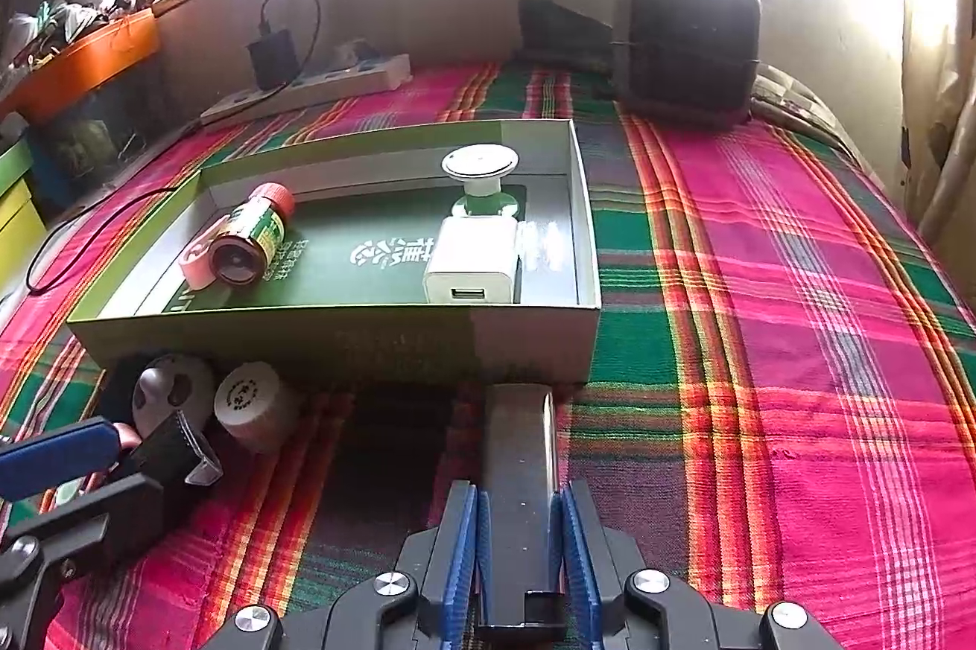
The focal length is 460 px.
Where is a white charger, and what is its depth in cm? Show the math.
Pixel: (472, 260)
Edges: (430, 259), (517, 259)
Span in the image = 517 - 430 = 87 px
True span ≈ 3.3 cm
Distance = focal length × true span / span in the image = 460 × 3.3 / 87 = 17.4 cm
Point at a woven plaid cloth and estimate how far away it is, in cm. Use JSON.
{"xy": [815, 342], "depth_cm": 16.3}
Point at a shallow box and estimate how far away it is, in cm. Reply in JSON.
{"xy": [338, 336], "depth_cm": 13.9}
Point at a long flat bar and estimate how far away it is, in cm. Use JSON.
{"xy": [521, 477], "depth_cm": 12.4}
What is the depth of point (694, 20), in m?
0.241
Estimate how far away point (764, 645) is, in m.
0.062
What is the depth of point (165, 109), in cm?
44.9
